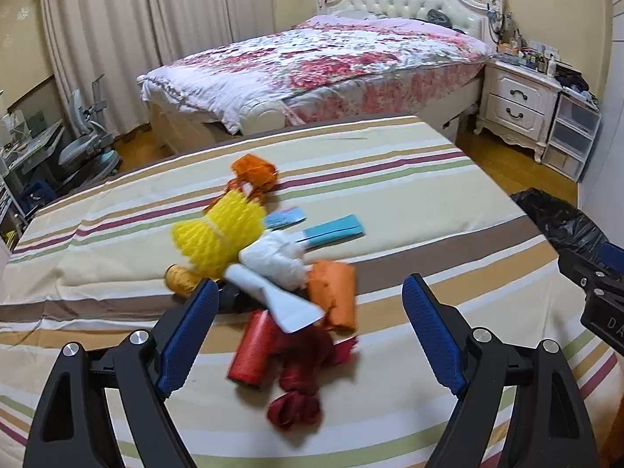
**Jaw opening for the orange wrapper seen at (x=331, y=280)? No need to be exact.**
0.03 m

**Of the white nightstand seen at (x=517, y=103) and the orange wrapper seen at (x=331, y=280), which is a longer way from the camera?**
the white nightstand

